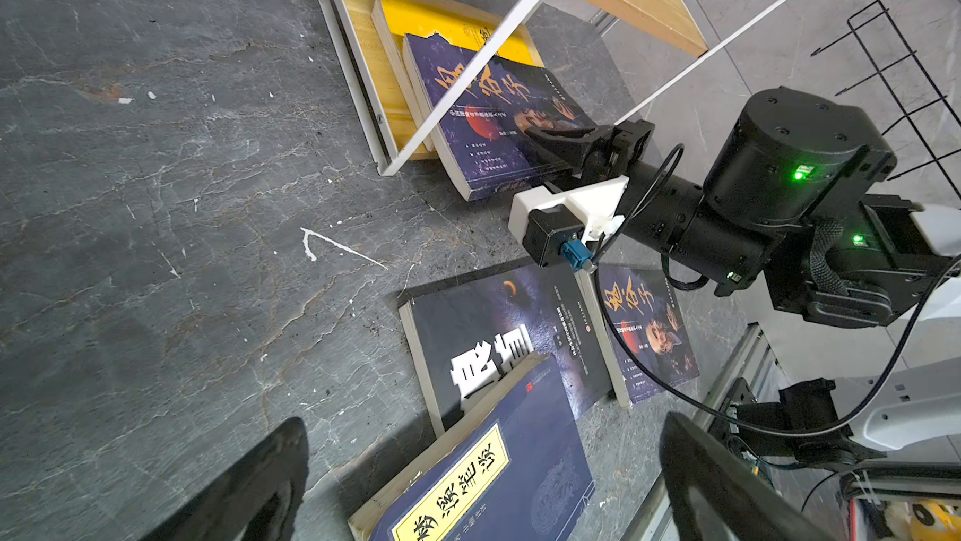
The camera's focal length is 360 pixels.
**Question:** The dark book at pixel (477, 324): still ahead of the fingertips after they advance 40 cm in the direction they face? Answer yes or no.
**Answer:** no

**Question:** how far is the navy book at pixel (516, 96) away from the gripper tips
Give it in centimeters. Just the number.
**Answer:** 32.3

**Question:** From the camera, how far is the yellow label at pixel (421, 530)? Give it in centimeters. Just the number.
**Answer:** 21.2

**Question:** In the wrist image, what vertical offset does the yellow label at pixel (421, 530) have from the end effector's pointing axis? Give it in centimeters.
**Answer:** down: 15.2

